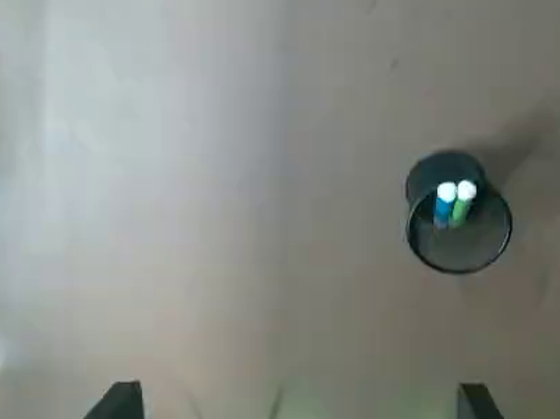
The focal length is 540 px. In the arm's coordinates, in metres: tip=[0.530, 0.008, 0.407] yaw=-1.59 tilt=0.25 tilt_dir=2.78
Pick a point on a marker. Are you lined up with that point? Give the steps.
Marker: pixel (447, 190)
Where the gripper would land: (359, 116)
Error right in the image ≈ 0.079 m
Error up in the image ≈ -0.044 m
Image right, in the arm's axes = (cos(yaw), sin(yaw)) = (cos(-1.59), sin(-1.59)) = (-0.019, -1.000)
Image up, in the arm's axes = (-sin(yaw), cos(yaw)) = (1.000, -0.019)
Move = error right * image right + error up * image up = 0.079 * (-0.019, -1.000) + (-0.044) * (1.000, -0.019) = (-0.046, -0.078) m
Goal = tip + move = (0.530, 0.008) + (-0.046, -0.078) = (0.484, -0.070) m
Length of the move = sqrt((-0.046)^2 + (-0.078)^2) = 0.091 m
Lined up (within 0.02 m)? 0.091 >= 0.02, so no
